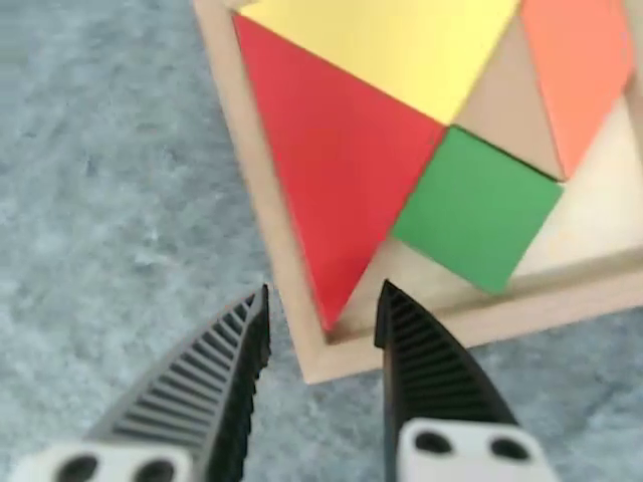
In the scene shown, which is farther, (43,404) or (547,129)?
(43,404)

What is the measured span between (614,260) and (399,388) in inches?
3.47

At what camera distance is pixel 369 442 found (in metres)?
0.147

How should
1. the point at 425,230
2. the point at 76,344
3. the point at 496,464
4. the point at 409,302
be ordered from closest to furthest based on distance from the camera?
the point at 496,464 → the point at 409,302 → the point at 425,230 → the point at 76,344

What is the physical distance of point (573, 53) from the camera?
0.127 meters

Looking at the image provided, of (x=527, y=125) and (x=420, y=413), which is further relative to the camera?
(x=527, y=125)

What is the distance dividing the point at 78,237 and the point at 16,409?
6.7cm

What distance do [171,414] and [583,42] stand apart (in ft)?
0.459

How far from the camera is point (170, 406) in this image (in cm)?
8.3

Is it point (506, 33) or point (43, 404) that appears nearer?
point (506, 33)

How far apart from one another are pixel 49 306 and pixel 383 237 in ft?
0.380

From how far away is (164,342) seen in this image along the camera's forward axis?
153mm

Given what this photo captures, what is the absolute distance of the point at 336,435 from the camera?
5.84 inches

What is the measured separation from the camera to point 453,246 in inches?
5.24

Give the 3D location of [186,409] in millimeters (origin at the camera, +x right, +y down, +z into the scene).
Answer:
(-24, 30, 82)

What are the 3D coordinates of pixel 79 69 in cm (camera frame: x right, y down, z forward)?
(-7.8, -5.6, 14.9)

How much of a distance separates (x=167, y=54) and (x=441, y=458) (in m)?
0.137

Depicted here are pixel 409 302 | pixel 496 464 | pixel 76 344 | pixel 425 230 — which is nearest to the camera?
pixel 496 464

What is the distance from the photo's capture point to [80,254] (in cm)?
15.4

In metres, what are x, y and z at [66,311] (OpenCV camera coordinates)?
(-0.086, 0.024, 0.156)

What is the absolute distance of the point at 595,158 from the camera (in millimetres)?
134

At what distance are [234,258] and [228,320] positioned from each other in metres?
0.043

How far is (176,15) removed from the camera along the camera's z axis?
0.144 m
